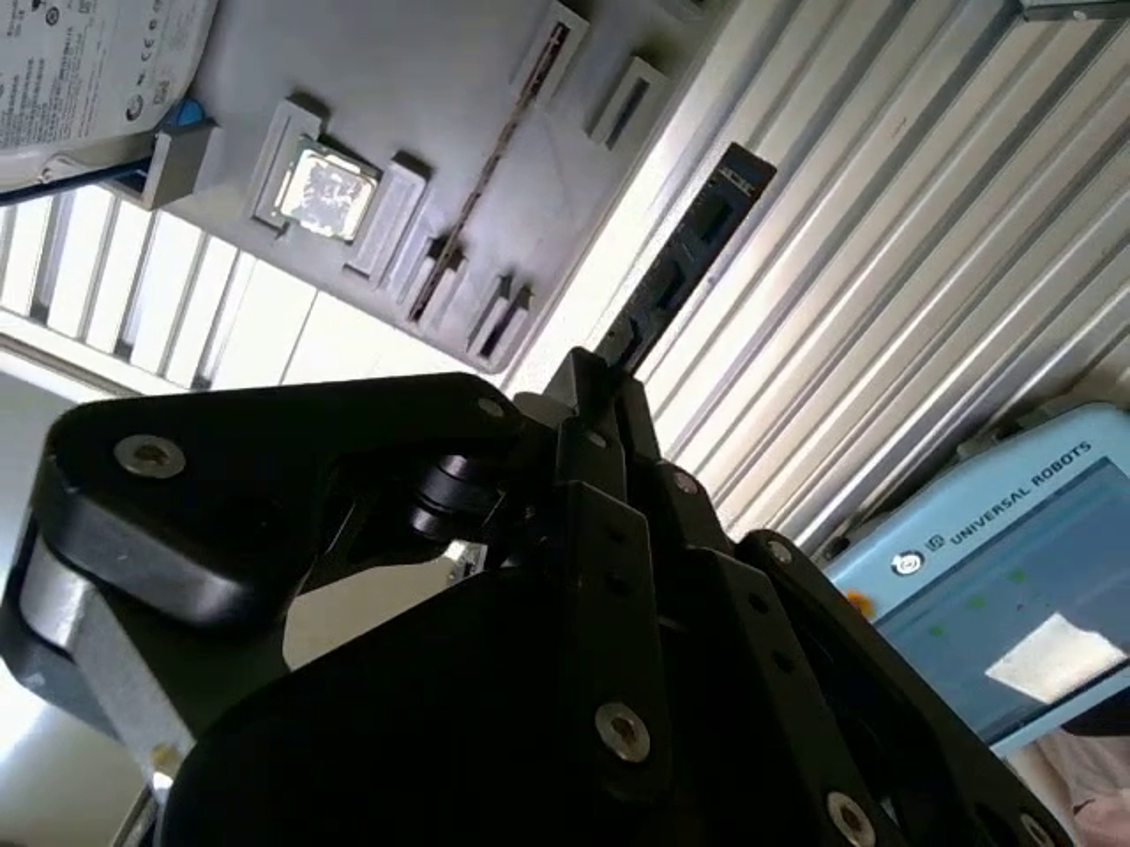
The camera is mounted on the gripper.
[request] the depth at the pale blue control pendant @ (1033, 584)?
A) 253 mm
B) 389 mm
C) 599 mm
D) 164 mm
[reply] B
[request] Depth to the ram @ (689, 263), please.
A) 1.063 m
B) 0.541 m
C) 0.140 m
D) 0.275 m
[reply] C
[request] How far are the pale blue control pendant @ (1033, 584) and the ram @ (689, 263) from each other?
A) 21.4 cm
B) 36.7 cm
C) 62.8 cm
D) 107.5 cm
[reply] B
